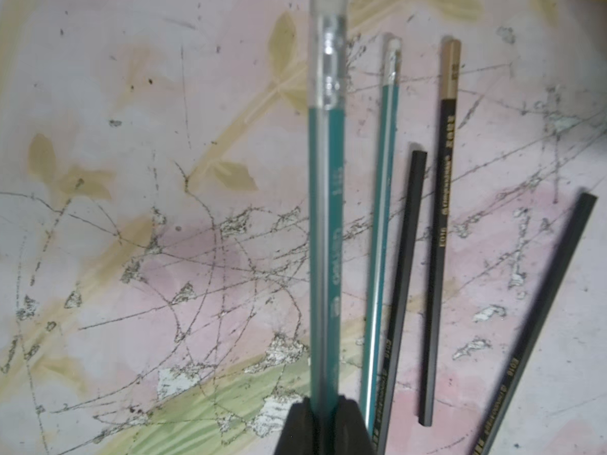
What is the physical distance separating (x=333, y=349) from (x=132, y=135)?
0.421ft

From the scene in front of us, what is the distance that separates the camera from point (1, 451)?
0.553 feet

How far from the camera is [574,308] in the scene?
177mm

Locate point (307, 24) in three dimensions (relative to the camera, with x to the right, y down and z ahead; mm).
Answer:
(2, -86, 156)

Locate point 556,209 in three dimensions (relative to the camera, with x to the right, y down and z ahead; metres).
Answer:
(0.131, -0.009, 0.171)

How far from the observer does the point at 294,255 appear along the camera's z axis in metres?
0.167

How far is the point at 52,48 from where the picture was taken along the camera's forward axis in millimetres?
152

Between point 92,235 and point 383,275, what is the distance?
13.5 cm

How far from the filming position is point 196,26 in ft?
0.504

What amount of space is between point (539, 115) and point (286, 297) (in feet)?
0.497

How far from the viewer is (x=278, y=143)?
0.528 ft

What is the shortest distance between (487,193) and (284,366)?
130mm

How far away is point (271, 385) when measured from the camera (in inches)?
6.80

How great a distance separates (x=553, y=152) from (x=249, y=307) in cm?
16.9

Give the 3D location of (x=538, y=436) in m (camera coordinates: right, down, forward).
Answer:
(0.131, 0.109, 0.184)

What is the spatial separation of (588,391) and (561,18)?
0.186 metres

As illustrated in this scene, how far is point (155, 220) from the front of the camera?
162 mm

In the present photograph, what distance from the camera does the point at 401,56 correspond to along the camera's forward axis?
0.156 meters
